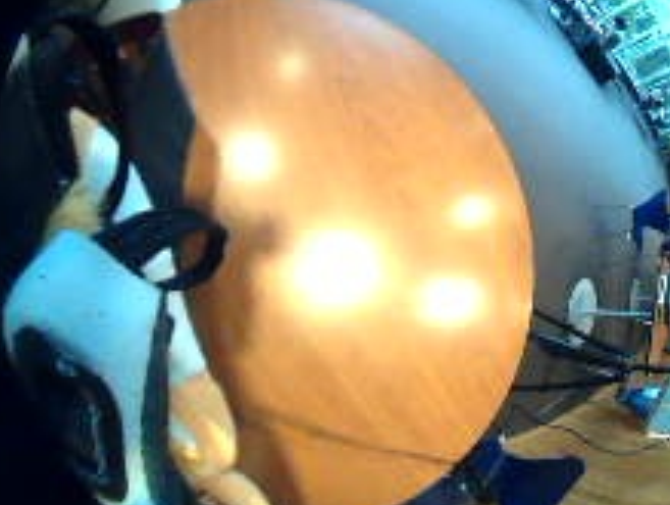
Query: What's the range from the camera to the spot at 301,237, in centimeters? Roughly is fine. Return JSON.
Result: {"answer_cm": 27}
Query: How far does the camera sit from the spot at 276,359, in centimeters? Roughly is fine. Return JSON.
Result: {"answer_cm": 25}
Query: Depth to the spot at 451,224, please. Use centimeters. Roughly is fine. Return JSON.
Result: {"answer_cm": 28}
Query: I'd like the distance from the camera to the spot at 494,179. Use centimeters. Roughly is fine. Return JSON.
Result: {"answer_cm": 30}
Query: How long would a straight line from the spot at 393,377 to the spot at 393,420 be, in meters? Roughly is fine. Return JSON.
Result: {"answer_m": 0.07}
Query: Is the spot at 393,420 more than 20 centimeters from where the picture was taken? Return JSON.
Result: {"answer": true}
